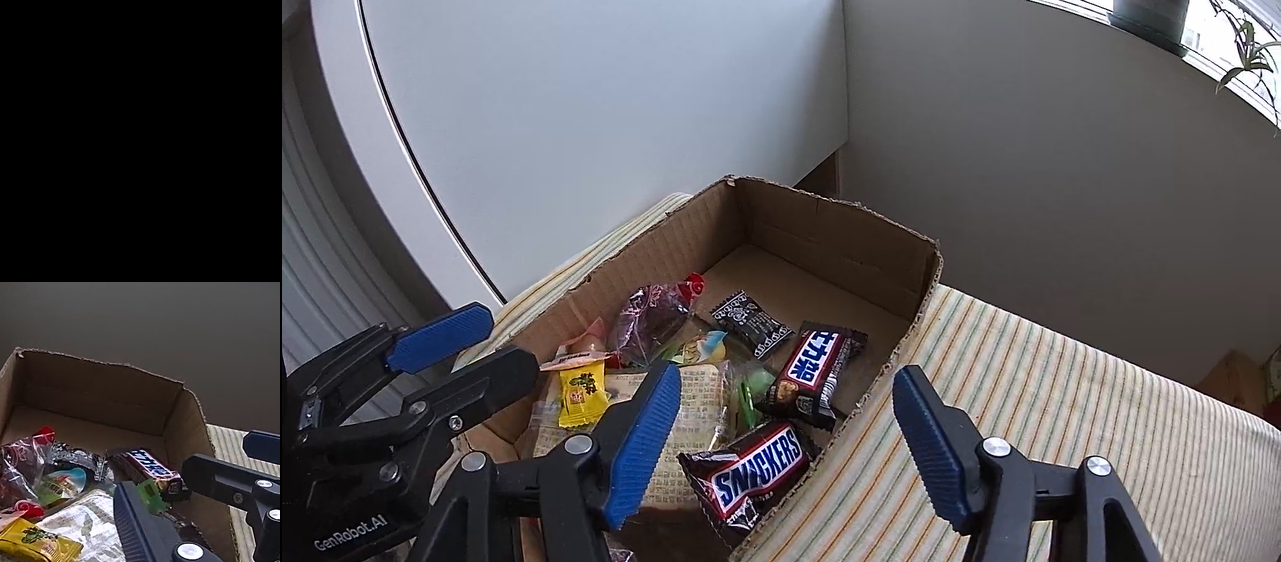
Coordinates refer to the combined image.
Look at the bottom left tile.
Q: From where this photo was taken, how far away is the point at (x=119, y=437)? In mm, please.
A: roughly 309 mm
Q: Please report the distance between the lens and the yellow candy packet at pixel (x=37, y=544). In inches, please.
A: roughly 5.9 in
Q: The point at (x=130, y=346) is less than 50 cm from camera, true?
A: no
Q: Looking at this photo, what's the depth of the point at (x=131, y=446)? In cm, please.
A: roughly 30.6 cm
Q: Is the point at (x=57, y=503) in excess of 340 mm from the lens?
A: no
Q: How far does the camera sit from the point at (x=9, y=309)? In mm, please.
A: roughly 643 mm
